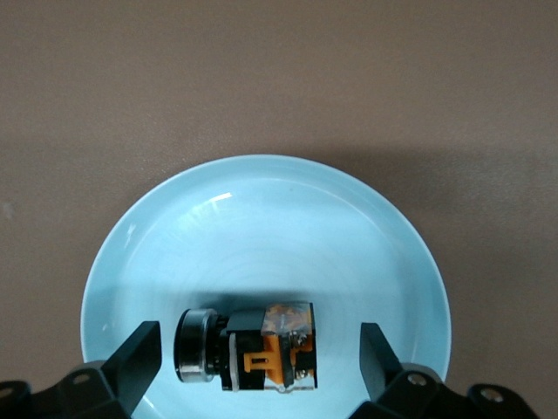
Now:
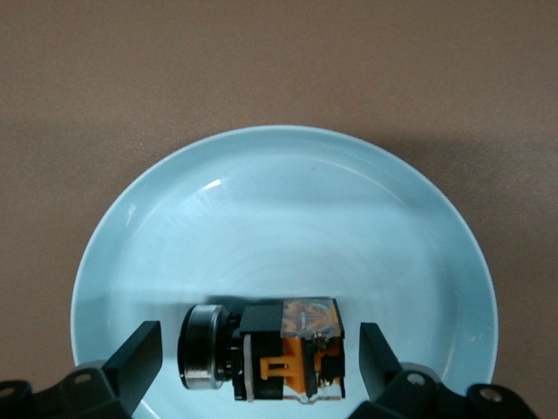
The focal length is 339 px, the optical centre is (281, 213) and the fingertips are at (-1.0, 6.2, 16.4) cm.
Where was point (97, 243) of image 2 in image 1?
[103, 257]
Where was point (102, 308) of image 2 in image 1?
[109, 310]
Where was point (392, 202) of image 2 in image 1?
[359, 218]
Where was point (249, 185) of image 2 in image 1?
[236, 204]
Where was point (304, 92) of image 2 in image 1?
[283, 124]
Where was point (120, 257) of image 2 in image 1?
[124, 267]
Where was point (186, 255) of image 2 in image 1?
[182, 264]
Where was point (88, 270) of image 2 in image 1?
[96, 279]
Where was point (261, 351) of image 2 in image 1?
[244, 347]
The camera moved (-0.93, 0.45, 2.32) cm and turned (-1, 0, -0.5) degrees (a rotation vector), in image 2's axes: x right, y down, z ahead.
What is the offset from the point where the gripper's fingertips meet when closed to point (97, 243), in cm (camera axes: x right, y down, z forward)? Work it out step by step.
Same point in image 1: (103, 257)
Lens distortion: small
Corrected for the turn = (103, 257) rotated by (1, 0, 0.5) degrees = (103, 249)
Parallax in x = 103 - 97 = 6 px, too small to triangulate
Depth: about 14.4 cm
Right of the camera = (x - centre x) * depth / focal length = (97 - 281) * 14.4 / 339 = -7.8 cm
Down from the camera = (y - centre y) * depth / focal length = (243 - 213) * 14.4 / 339 = 1.3 cm
From the fingertips = (right, down, depth) - fingertips = (-7.8, 1.3, 14.4) - (-1.0, 6.2, 16.4) = (-6.8, -4.9, -2.0) cm
Between the fingers? no
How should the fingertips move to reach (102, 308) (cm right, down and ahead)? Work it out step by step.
Same point in image 1: (109, 310)
Lens distortion: small
Corrected for the turn = (109, 310) rotated by (1, 0, 0.5) degrees = (109, 302)
Parallax in x = 109 - 102 = 7 px, too small to triangulate
Depth: about 15.3 cm
Right of the camera = (x - centre x) * depth / focal length = (102 - 281) * 15.3 / 339 = -8.1 cm
Down from the camera = (y - centre y) * depth / focal length = (308 - 213) * 15.3 / 339 = 4.3 cm
From the fingertips = (right, down, depth) - fingertips = (-8.1, 4.3, 15.3) - (-1.0, 6.2, 16.4) = (-7.1, -1.9, -1.1) cm
Between the fingers? no
